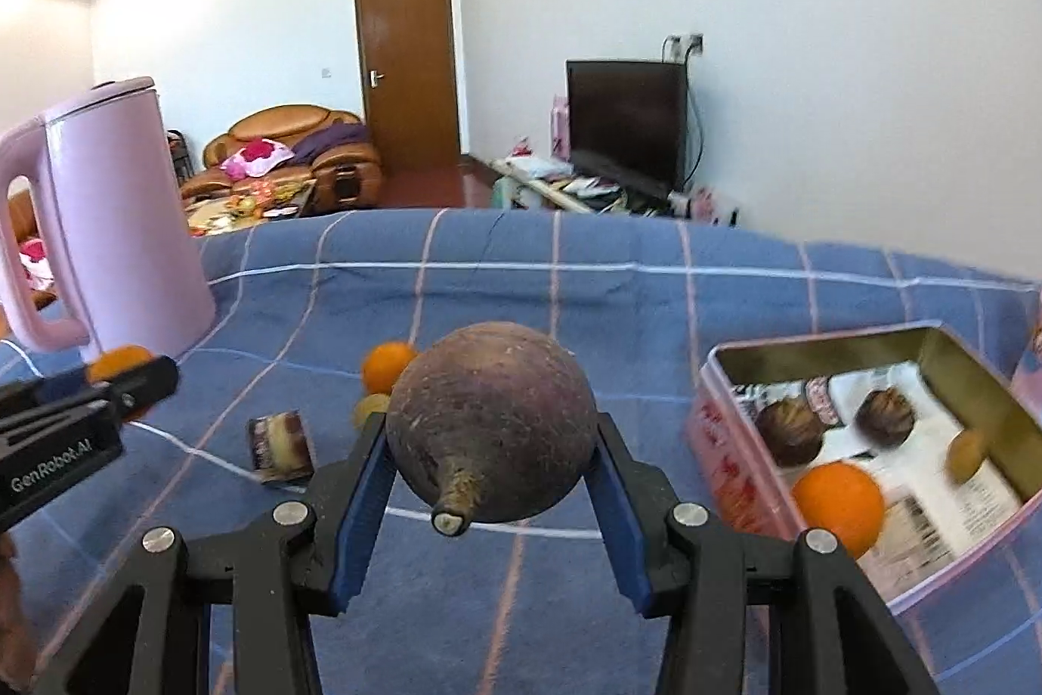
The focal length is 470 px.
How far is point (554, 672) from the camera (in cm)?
12.0
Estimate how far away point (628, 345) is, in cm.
27.4
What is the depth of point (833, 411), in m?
0.209
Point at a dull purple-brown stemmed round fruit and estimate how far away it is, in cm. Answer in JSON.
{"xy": [493, 435], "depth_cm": 8.7}
